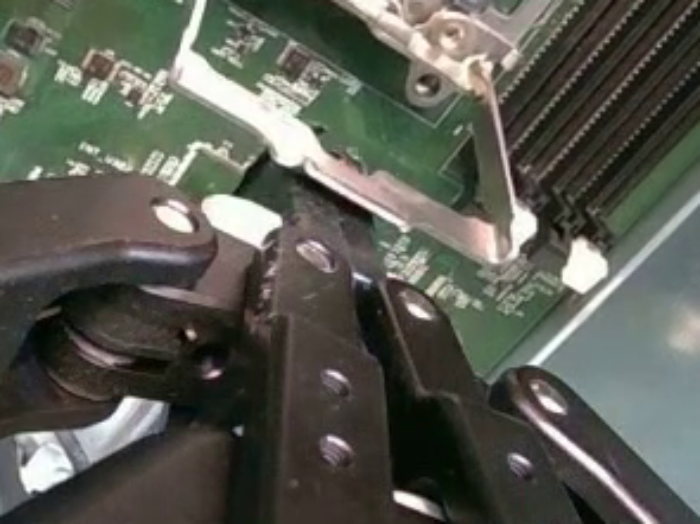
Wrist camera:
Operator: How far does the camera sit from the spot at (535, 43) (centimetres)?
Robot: 19.9 centimetres
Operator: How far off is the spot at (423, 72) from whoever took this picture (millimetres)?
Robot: 198 millimetres
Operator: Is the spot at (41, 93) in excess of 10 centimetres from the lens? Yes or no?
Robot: yes
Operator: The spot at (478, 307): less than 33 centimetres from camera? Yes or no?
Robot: yes
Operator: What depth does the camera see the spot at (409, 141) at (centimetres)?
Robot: 20.9 centimetres
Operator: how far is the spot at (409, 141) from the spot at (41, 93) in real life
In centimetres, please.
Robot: 8.0 centimetres
